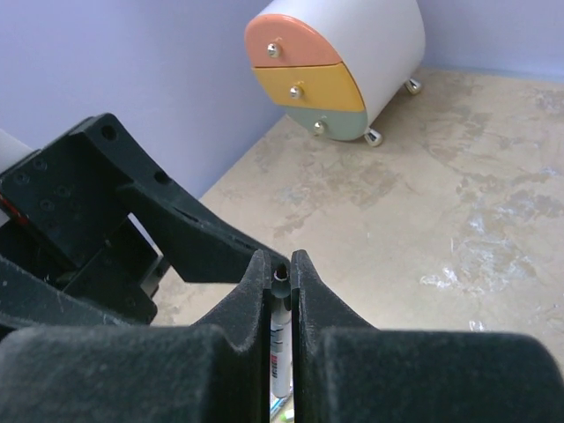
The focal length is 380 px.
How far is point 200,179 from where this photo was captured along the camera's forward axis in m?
0.866

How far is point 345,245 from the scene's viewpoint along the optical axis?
0.539m

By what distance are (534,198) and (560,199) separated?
0.024m

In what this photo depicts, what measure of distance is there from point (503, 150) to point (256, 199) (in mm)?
416

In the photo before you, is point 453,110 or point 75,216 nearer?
point 75,216

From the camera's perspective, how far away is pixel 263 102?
878mm

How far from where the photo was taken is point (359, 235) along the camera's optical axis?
53.6 cm

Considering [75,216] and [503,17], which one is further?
[503,17]

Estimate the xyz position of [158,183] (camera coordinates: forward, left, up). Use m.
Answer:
(0.185, 0.060, 0.013)

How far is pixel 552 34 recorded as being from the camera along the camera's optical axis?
1.641ft

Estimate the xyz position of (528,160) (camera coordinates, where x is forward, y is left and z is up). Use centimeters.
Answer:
(46.1, -30.2, 6.2)

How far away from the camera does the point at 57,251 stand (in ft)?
0.556

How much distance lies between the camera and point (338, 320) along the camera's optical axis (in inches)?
3.16

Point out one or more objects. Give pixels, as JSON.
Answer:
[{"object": "white-grey pen", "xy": [279, 329]}]

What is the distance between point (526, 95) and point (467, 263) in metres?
0.275

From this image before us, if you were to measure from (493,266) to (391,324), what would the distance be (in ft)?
0.419

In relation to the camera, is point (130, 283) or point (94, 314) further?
point (130, 283)

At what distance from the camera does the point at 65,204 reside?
0.570ft
